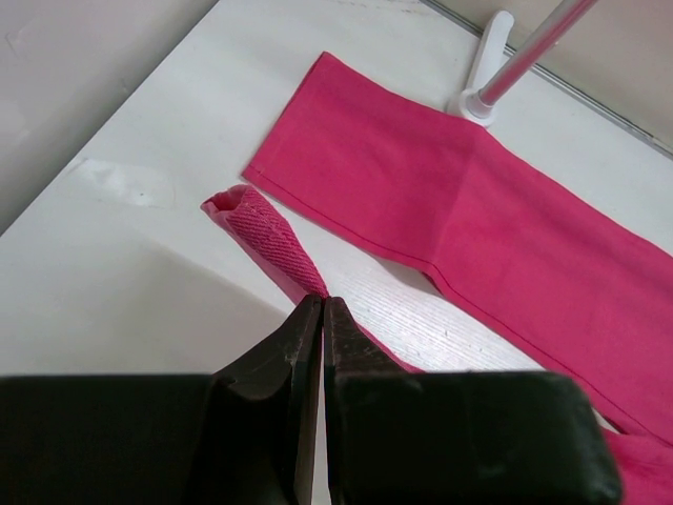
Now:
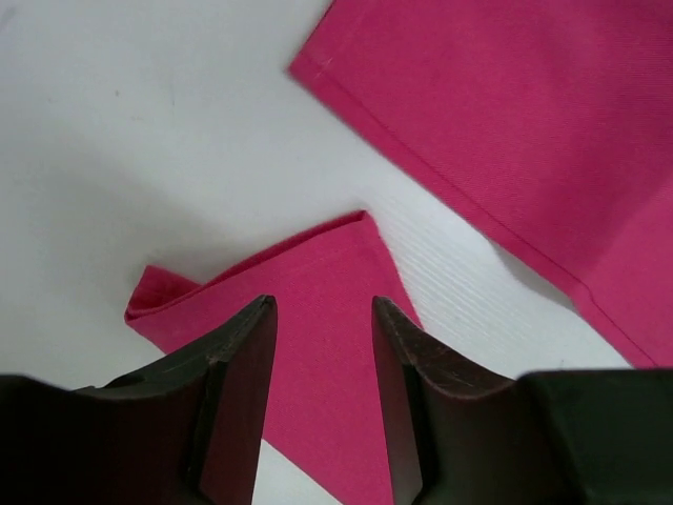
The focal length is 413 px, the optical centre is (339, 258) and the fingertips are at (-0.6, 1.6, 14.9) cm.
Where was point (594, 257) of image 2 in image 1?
[433, 249]
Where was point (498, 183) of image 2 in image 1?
[370, 223]
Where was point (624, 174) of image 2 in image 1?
[432, 206]
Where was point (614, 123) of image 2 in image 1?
[420, 186]
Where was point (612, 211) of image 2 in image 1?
[433, 224]
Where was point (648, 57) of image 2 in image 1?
[427, 156]
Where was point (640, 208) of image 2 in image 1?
[448, 222]
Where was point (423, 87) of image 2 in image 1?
[316, 179]
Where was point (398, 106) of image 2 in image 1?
[304, 189]
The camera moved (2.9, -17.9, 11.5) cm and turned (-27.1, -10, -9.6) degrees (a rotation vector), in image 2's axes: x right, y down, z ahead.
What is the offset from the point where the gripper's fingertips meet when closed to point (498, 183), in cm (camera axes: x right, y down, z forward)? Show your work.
In image 1: (370, 223)
Lens distortion: small
With the camera's turn undone = (370, 223) rotated by (27.1, 10, 9.6) degrees = (483, 10)
Disparity in y = 10 - 183 = -173 px
Pixels from centre = 10 - 258 = -248 px
Depth = (focal length * move down - pixels from centre * move ahead) / disparity = (413 * (-17.9) - (-248) * 11.5) / (-173) = (-7392.7 - (-2852)) / (-173) = -4540.7 / (-173) = 26.2 cm
Right of the camera = (x - centre x) * depth / focal length = (498 - 339) * 26.2 / 413 = 10.1 cm
Down from the camera = (y - centre y) * depth / focal length = (183 - 258) * 26.2 / 413 = -4.8 cm
Offset = (right, down, depth) - fingertips = (10.1, -4.8, 26.2) - (-0.6, 1.6, 14.9) = (10.7, -6.4, 11.3) cm
Between the fingers? no
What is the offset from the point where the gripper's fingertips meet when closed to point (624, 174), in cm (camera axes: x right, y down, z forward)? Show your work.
In image 1: (432, 206)
Lens distortion: small
With the camera's turn undone = (432, 206) rotated by (27.1, 10, 9.6) degrees = (569, -5)
Disparity in y = -5 - 174 = -179 px
Pixels from centre = -5 - 258 = -263 px
Depth = (focal length * move down - pixels from centre * move ahead) / disparity = (413 * (-17.9) - (-263) * 11.5) / (-179) = (-7392.7 - (-3024.5)) / (-179) = -4368.2 / (-179) = 24.4 cm
Right of the camera: about 17.1 cm
Down from the camera: about -5.1 cm
Offset = (right, down, depth) - fingertips = (17.1, -5.1, 24.4) - (-0.6, 1.6, 14.9) = (17.7, -6.7, 9.5) cm
Between the fingers? no
